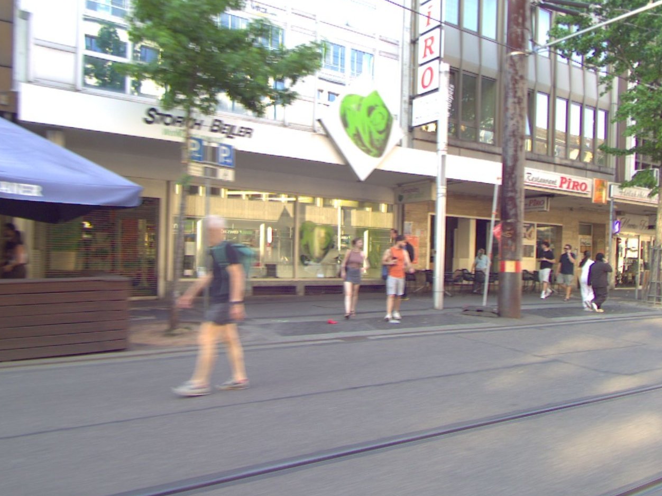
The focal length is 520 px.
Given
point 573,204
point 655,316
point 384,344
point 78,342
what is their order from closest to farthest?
point 78,342 → point 384,344 → point 655,316 → point 573,204

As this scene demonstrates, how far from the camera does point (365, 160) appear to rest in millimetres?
12447

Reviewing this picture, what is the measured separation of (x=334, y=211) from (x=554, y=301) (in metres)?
6.92

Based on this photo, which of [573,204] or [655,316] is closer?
[655,316]

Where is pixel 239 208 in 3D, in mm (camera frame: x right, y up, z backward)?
(-2631, 1084, -14768)

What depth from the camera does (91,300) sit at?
6700 mm

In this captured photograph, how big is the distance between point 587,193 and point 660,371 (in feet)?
38.7

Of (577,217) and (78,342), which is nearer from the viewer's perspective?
(78,342)

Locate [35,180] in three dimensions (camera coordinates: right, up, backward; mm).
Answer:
(-3857, 847, -6559)

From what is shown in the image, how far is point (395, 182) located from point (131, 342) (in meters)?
10.5

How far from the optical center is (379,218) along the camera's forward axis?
1724cm

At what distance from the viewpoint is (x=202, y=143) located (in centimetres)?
952

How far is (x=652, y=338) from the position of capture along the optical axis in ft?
32.7

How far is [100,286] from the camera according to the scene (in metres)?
6.86

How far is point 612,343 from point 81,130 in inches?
413

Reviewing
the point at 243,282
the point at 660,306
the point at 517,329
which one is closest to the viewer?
the point at 243,282

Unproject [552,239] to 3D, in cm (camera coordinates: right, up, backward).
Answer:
(890, 33, -2175)

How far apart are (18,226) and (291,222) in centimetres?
692

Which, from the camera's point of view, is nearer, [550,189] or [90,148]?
[90,148]

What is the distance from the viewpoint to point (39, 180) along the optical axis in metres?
6.60

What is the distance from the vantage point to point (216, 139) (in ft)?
32.5

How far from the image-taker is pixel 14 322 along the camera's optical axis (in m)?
6.39

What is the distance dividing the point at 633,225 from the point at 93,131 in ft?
78.6
